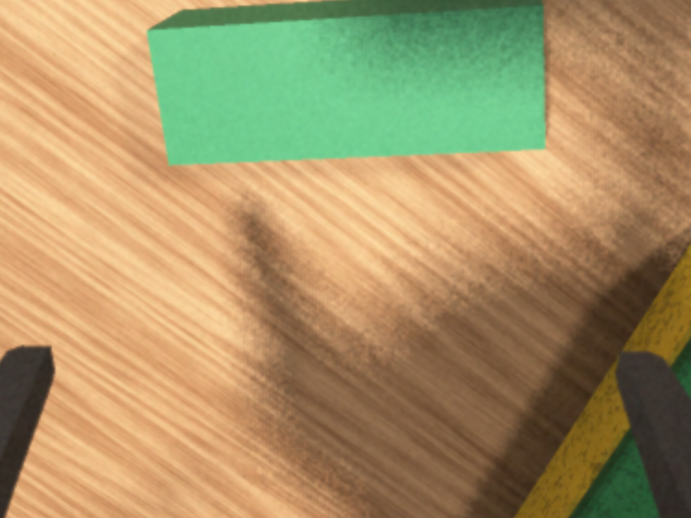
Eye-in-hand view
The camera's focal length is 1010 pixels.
Input: Please report the distance between the lens and the block near x=352, y=78.
A. 12.3 centimetres
B. 17.5 centimetres
Output: B
Input: So how far away from us is the spot at pixel x=321, y=109 in this picture?
A. 17.8 centimetres
B. 8.4 centimetres
Output: A
Input: the spot at pixel x=677, y=59 further than 40 centimetres from cam
A. Yes
B. No
Output: B
Input: Need depth of the spot at pixel x=192, y=305 from the camera.
A. 10.3 centimetres
B. 22.2 centimetres
Output: B
